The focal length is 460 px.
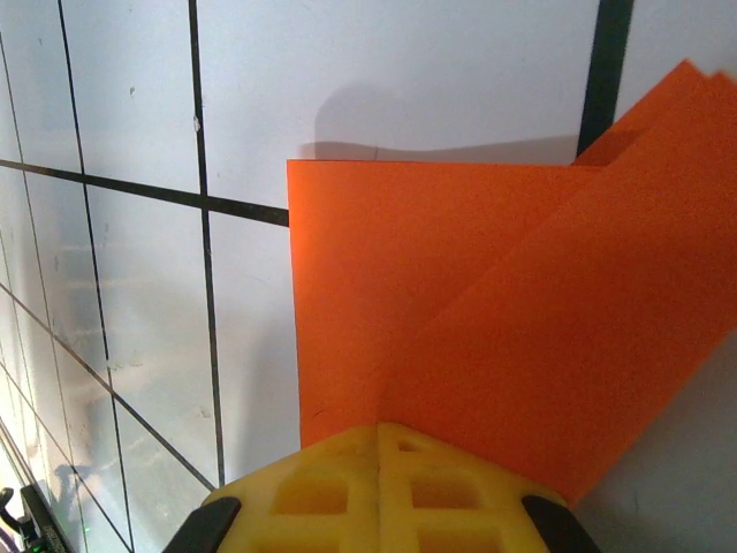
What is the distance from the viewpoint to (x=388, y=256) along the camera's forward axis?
80mm

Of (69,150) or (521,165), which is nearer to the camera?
(521,165)

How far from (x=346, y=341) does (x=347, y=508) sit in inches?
1.36

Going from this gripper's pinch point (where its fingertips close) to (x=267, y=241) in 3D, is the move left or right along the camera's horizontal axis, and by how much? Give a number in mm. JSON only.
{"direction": "left", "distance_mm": 26}

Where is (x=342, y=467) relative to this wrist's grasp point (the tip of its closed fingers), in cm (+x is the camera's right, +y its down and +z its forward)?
(-0.6, -0.5, -2.1)

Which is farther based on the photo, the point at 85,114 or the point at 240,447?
the point at 85,114

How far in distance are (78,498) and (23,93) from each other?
261 millimetres

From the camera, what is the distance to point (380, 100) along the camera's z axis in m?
0.079

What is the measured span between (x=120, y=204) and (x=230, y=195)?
2.99 inches

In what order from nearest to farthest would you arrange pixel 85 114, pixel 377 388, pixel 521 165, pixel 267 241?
pixel 521 165, pixel 377 388, pixel 267 241, pixel 85 114

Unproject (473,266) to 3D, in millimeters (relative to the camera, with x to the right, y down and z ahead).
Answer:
(16, -2, 69)

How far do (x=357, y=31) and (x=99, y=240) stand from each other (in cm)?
15.8

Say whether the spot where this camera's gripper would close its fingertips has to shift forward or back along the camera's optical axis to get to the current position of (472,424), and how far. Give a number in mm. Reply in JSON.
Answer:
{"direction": "back", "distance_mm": 20}

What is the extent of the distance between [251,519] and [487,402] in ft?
0.124

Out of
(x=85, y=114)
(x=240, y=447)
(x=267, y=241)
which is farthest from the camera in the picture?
(x=85, y=114)

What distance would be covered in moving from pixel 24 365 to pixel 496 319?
0.424 meters

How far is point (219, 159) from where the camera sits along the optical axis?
4.61 inches

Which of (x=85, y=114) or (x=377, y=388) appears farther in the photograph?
(x=85, y=114)

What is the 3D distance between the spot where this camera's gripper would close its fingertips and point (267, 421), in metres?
0.043

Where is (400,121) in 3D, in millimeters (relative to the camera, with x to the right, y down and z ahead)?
(5, -27, 77)

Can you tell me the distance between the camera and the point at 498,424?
70 millimetres

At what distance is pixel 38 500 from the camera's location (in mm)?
429

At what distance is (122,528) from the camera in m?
0.249

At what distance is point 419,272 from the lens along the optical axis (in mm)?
76

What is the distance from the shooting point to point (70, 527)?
35.2 cm

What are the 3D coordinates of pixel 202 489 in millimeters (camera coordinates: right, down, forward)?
(-60, 75, 164)

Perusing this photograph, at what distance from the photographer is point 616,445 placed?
61 millimetres
